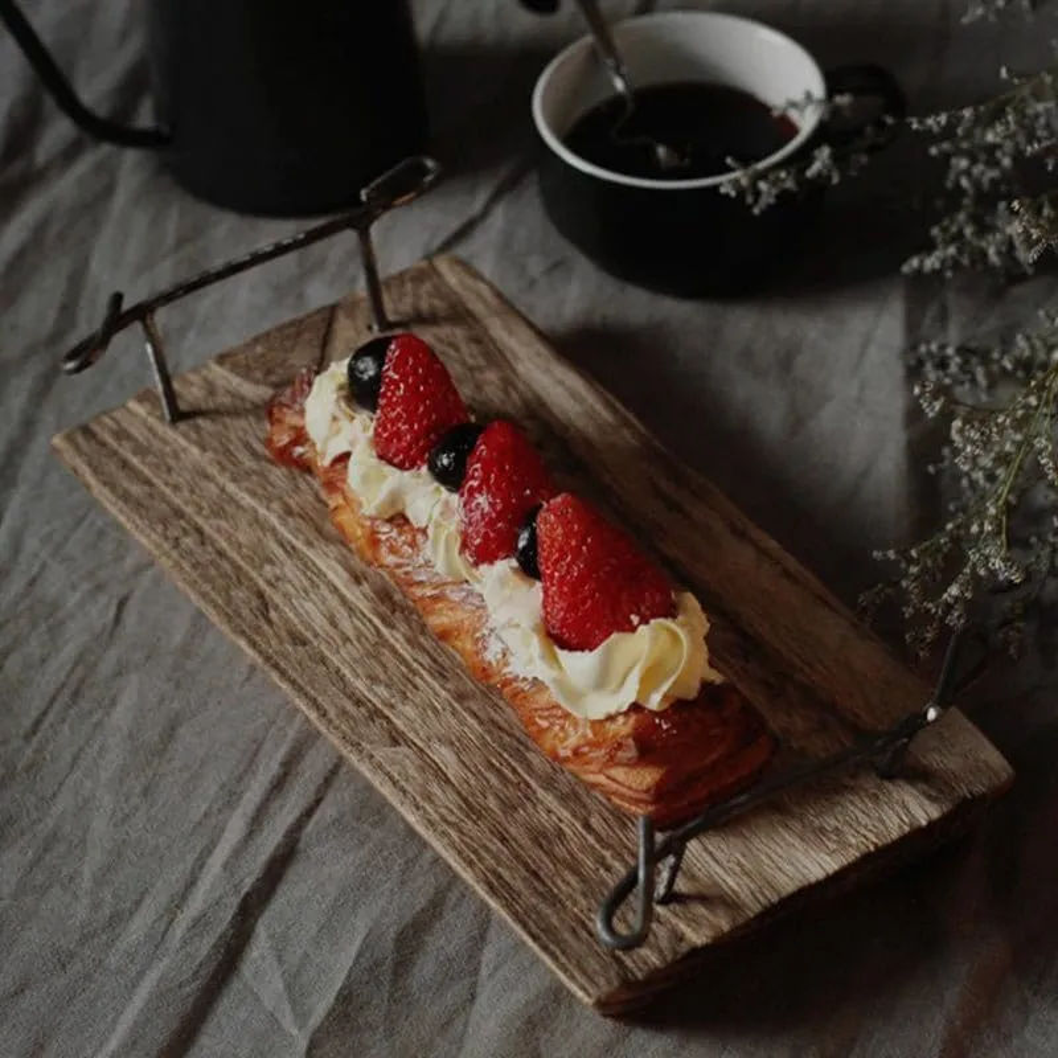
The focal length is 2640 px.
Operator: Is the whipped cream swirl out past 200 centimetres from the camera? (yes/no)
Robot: No.
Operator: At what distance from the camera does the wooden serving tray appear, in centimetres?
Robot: 77.8
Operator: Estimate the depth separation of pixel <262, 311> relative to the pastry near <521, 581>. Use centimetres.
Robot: 17.0
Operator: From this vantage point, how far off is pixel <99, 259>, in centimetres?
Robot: 96.6
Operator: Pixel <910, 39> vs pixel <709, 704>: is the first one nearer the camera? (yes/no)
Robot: No.
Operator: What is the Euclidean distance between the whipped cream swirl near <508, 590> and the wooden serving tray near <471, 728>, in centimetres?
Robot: 4.2
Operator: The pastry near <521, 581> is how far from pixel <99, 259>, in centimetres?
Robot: 27.2
